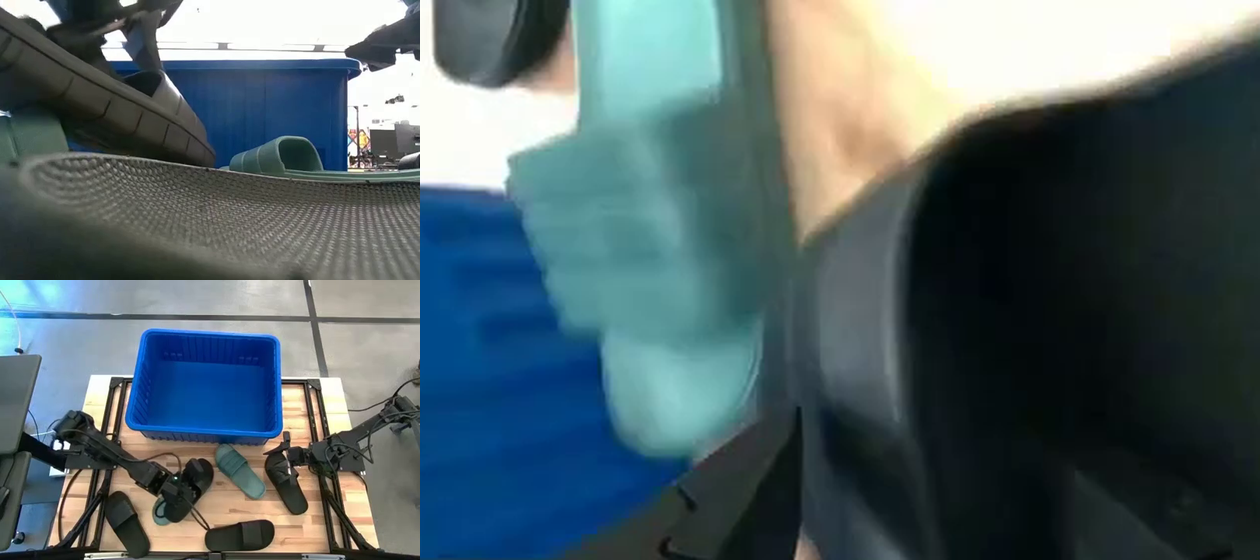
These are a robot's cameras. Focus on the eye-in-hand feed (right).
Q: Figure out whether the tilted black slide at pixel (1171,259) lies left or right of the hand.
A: right
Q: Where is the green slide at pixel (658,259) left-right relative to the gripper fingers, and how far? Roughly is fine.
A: left: 3 inches
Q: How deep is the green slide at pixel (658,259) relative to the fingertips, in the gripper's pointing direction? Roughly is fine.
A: about 4 inches
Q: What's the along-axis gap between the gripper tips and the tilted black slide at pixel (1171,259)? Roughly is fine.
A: about 2 inches
